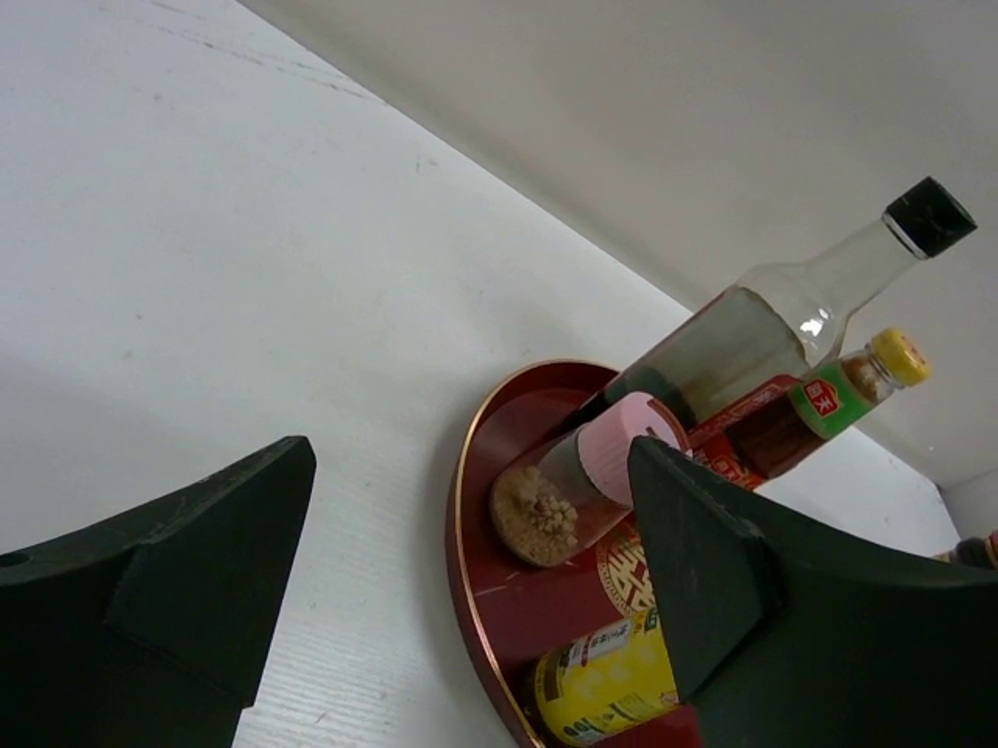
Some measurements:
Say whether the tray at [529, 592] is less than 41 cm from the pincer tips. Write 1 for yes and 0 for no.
1
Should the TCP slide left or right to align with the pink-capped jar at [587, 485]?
right
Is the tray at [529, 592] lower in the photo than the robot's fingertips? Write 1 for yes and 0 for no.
1
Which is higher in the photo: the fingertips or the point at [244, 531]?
the fingertips
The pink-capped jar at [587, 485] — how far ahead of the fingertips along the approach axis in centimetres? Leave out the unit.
6.9
